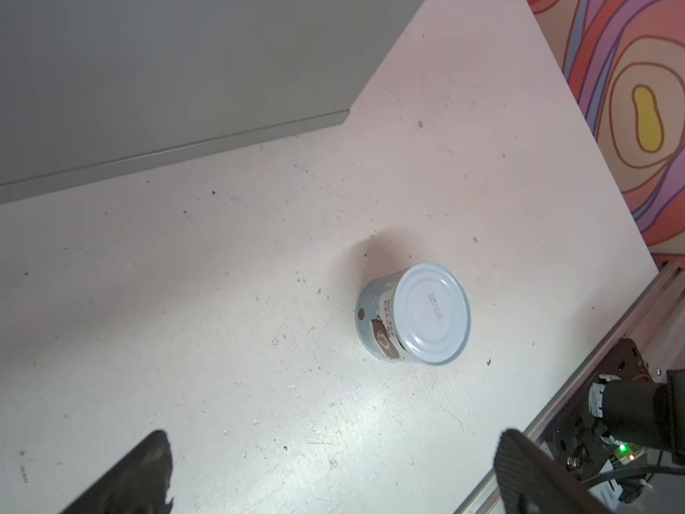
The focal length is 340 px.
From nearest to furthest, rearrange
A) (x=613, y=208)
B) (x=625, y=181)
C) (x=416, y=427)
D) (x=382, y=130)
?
(x=416, y=427)
(x=382, y=130)
(x=613, y=208)
(x=625, y=181)

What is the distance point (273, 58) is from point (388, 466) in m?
0.303

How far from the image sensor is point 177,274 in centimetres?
25.4

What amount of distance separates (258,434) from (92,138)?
0.217 metres

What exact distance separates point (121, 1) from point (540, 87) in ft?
1.769

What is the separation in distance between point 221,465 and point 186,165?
0.214 m

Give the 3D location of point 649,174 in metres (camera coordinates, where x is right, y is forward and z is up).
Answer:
(0.480, 0.544, 0.121)

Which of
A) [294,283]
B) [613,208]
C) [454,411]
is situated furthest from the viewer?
[613,208]

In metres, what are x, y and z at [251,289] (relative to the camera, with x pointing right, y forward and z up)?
(-0.073, 0.274, -0.025)

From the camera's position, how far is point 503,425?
1.152ft

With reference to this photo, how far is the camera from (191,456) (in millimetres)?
235

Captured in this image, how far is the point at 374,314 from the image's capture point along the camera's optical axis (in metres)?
0.280

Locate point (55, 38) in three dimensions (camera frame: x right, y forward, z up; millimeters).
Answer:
(-117, 137, 83)

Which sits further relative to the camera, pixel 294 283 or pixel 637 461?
pixel 637 461

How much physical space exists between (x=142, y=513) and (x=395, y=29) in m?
0.268

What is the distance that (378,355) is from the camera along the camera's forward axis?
11.74 inches

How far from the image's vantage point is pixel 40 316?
0.708 ft

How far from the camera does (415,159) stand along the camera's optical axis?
37.5 centimetres

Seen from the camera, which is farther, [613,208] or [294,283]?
[613,208]

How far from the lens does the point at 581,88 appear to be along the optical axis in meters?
0.572

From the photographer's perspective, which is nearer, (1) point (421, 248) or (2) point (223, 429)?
(2) point (223, 429)

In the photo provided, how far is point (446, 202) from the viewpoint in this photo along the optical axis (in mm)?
380

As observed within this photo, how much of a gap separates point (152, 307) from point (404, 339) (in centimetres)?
18.3
